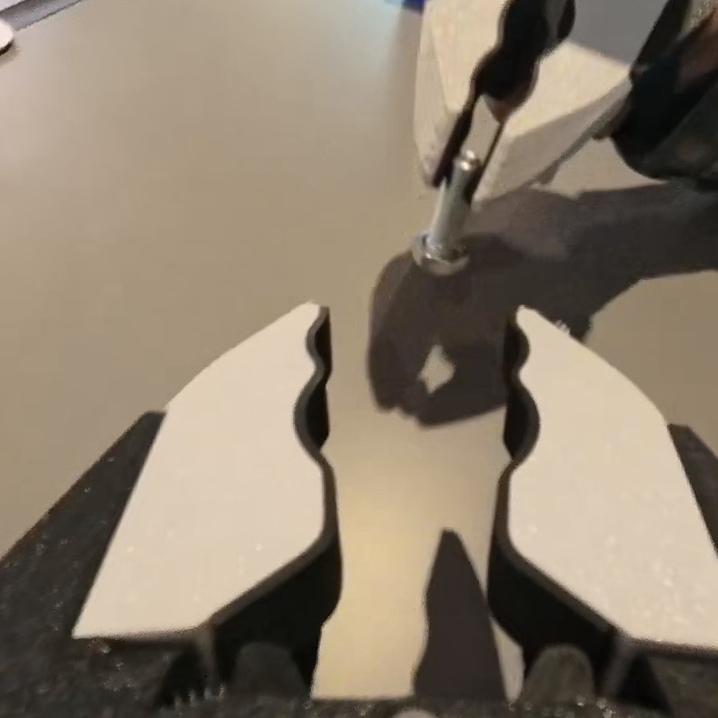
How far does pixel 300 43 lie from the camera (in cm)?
40.3

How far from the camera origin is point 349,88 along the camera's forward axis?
37.1 cm

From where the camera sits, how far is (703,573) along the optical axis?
65mm

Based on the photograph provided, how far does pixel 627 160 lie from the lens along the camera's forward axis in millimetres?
280

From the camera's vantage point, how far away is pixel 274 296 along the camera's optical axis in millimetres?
250

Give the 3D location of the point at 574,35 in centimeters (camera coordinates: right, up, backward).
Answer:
(6.4, 9.4, -15.8)

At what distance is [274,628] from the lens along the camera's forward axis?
0.231 ft

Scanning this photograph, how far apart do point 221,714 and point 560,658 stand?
3.4cm

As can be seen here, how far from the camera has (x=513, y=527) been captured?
7.3cm

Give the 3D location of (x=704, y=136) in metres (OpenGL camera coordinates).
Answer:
(0.167, 0.107, -0.253)

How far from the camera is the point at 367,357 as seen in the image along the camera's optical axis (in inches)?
9.16

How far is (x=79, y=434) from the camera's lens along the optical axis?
203 mm

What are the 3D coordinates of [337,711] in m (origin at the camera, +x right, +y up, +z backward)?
(-0.001, -0.032, -0.053)
